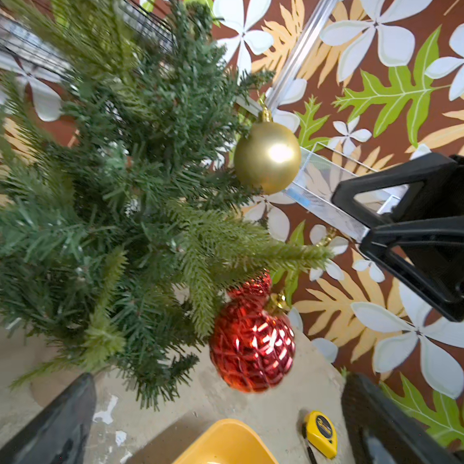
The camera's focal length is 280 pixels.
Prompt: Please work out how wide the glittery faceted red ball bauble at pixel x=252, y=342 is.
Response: ~5.7 centimeters

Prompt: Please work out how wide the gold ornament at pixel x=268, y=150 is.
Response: ~5.2 centimeters

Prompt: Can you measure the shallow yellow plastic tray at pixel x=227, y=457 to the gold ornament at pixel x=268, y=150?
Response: ~35.7 centimeters

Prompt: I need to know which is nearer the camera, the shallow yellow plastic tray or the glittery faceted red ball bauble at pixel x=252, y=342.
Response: the glittery faceted red ball bauble

